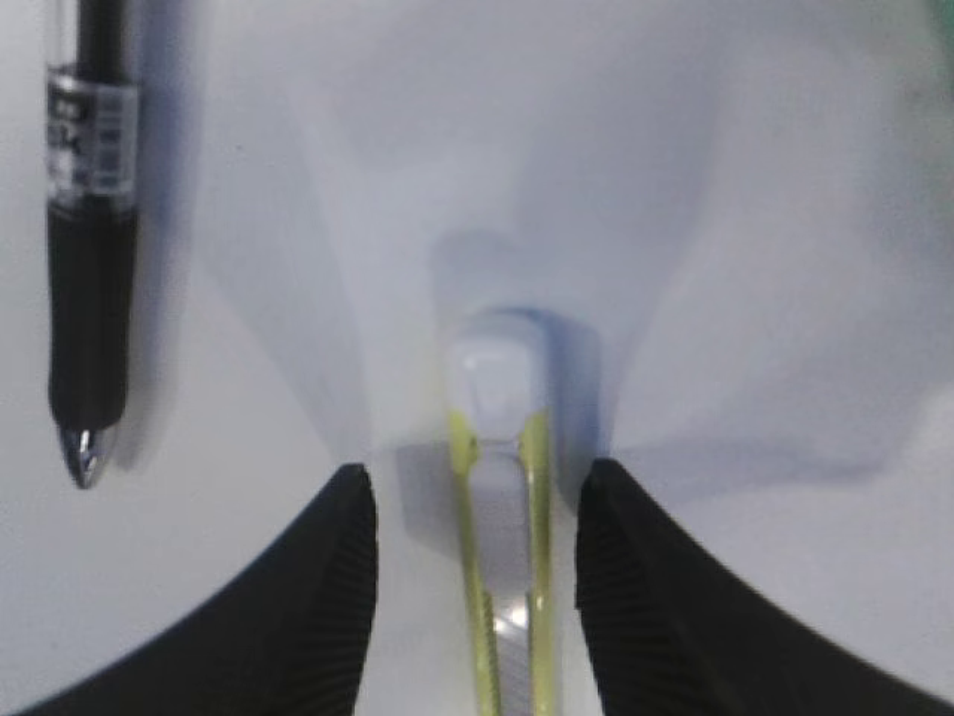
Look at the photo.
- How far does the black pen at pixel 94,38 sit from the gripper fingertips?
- 0.083 meters
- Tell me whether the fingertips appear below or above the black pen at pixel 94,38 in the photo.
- below
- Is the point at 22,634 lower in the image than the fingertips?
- yes
